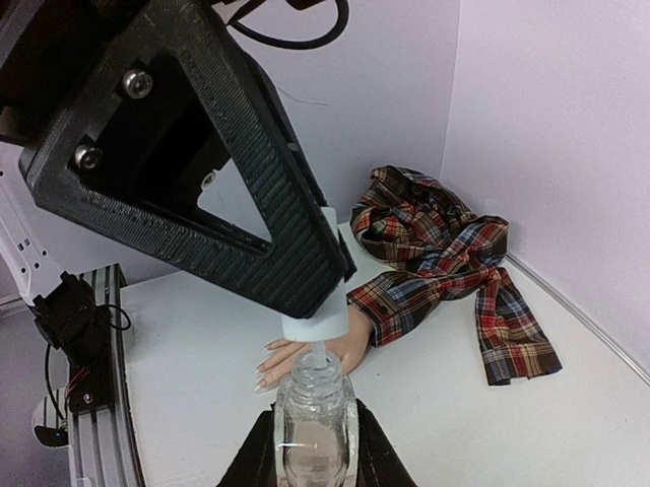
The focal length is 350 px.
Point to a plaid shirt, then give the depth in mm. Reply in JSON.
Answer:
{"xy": [447, 254], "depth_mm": 572}

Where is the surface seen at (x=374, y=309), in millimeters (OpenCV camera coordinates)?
(79, 92, 478)

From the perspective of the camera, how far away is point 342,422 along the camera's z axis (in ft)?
0.256

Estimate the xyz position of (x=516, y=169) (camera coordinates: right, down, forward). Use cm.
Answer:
(39.4, -14.7, 60.9)

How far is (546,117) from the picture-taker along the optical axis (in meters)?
0.508

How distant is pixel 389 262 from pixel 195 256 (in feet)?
1.853

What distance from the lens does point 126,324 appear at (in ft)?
1.651

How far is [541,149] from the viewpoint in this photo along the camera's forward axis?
0.539 m

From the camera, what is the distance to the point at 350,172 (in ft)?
2.315

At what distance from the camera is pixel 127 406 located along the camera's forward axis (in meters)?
0.385

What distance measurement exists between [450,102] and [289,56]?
402 millimetres

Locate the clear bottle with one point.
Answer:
[313, 457]

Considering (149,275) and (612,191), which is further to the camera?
(149,275)

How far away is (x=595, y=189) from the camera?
0.456 m

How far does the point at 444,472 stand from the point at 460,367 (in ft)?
0.519

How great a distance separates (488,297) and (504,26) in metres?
0.510

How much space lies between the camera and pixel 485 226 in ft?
1.907

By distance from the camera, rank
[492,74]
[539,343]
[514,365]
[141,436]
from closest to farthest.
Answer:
[141,436] → [514,365] → [539,343] → [492,74]

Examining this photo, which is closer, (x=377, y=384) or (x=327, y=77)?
(x=377, y=384)
